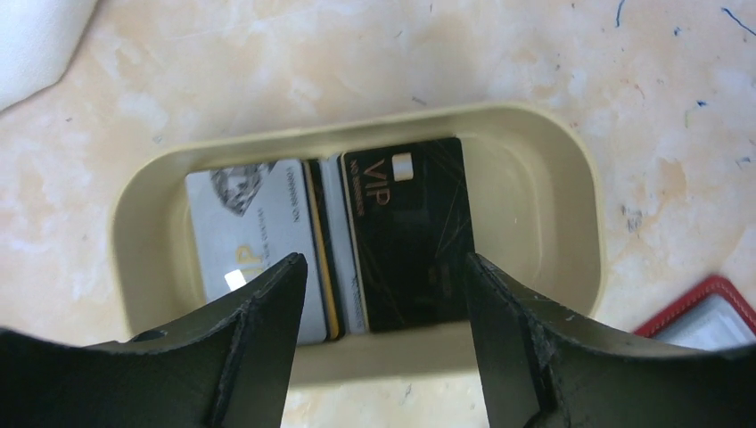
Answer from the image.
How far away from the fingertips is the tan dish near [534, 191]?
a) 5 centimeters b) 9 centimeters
b
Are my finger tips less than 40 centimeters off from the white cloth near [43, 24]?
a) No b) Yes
b
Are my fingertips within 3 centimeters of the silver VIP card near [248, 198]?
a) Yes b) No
b
